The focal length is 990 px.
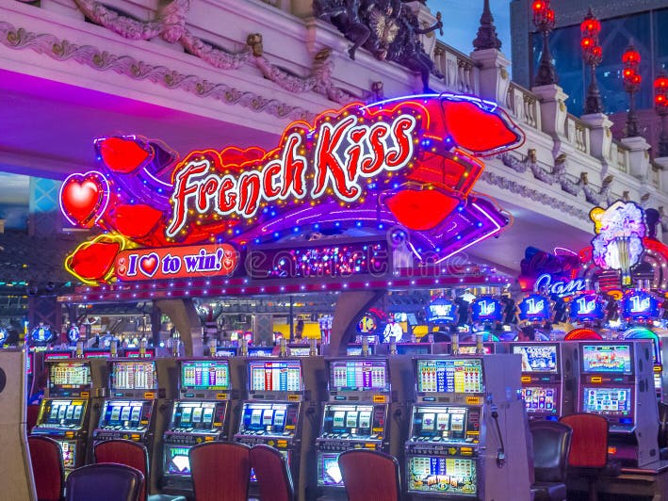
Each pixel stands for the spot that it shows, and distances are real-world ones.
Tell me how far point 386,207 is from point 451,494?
273 cm

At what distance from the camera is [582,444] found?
8536 mm

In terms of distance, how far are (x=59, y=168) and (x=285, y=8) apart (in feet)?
10.5

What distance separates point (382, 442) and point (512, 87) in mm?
10853

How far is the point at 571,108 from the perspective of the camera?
27.7 m

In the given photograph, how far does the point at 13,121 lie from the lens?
31.8 ft

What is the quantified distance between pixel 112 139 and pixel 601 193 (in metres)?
13.1

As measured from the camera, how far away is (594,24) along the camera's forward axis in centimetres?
1673

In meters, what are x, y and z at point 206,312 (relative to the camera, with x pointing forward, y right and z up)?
(16.67, -2.15, -1.04)

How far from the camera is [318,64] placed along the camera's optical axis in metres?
11.1

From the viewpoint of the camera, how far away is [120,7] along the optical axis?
898cm

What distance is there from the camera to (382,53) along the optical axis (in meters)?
12.2

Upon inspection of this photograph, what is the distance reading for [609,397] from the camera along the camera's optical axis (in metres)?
9.63

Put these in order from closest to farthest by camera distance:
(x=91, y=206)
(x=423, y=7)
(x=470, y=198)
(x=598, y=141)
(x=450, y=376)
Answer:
1. (x=450, y=376)
2. (x=470, y=198)
3. (x=91, y=206)
4. (x=423, y=7)
5. (x=598, y=141)

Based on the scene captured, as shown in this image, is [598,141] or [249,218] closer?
[249,218]

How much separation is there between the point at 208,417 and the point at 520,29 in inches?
857

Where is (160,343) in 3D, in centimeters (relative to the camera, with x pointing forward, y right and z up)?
(1436, -252, -135)

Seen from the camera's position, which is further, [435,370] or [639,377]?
[639,377]

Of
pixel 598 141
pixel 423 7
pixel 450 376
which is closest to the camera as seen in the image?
pixel 450 376

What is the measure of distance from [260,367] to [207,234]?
6.72ft

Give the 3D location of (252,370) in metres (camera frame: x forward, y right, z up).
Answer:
(7.87, -0.65, -0.96)

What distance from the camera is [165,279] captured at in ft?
29.9

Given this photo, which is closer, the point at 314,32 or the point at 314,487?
the point at 314,487
